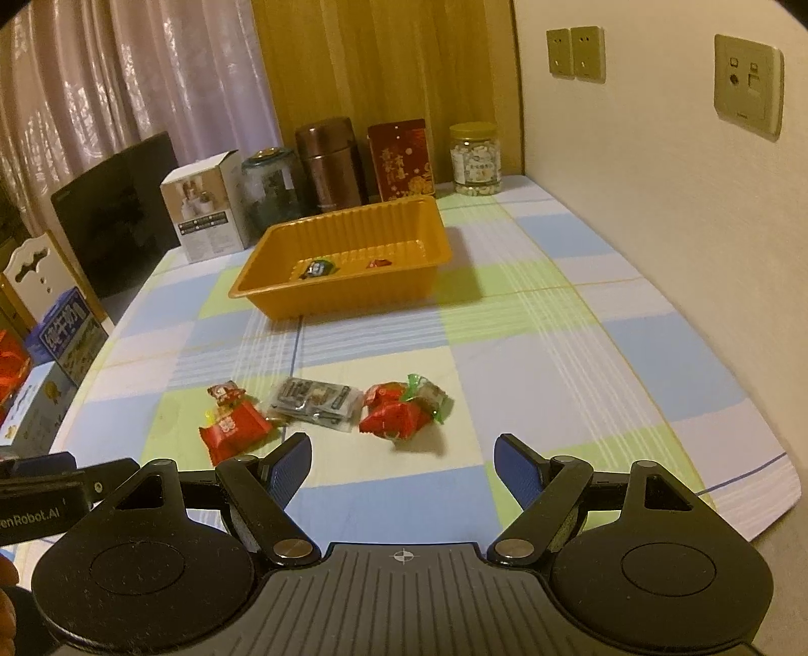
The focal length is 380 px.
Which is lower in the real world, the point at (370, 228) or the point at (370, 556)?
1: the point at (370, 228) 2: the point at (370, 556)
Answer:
1: the point at (370, 228)
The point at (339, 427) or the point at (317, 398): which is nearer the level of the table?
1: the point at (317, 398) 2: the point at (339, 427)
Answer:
2: the point at (339, 427)
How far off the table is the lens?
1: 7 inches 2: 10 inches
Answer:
2: 10 inches
